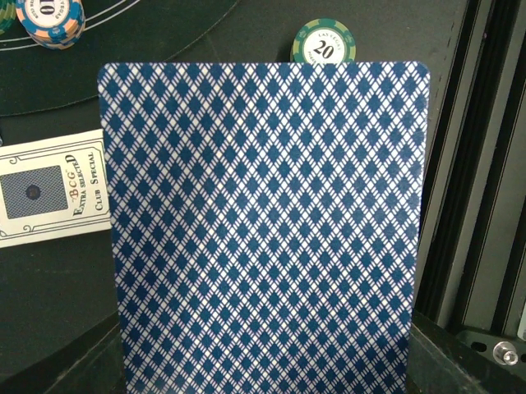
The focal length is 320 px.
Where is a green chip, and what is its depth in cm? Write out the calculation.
Location: (324, 41)
Edges: (294, 41), (354, 39)
Size in the image = √((354 − 294)² + (41 − 39)²) = 60 px
Real size ≈ 3.8 cm
Depth = focal length × real size ÷ size in the image = 320 × 3.8 ÷ 60 = 20.3 cm
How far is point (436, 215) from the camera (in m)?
0.23
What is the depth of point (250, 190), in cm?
6.3
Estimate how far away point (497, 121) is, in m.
0.23
